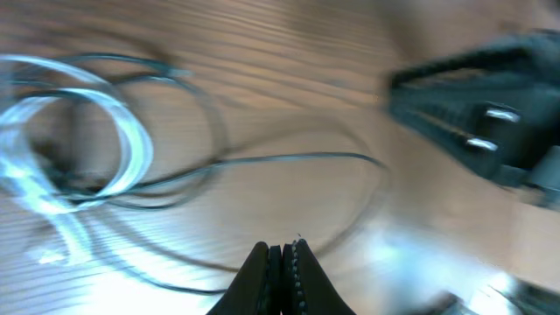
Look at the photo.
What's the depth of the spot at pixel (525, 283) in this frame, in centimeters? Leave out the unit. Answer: 80.7
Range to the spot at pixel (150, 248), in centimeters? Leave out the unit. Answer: 25.9
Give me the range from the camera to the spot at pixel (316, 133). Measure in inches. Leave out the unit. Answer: 14.0
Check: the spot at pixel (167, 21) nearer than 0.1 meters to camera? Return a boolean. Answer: false
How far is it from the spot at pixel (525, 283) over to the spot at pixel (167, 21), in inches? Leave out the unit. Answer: 42.8
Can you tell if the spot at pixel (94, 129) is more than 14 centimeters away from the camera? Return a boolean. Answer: true
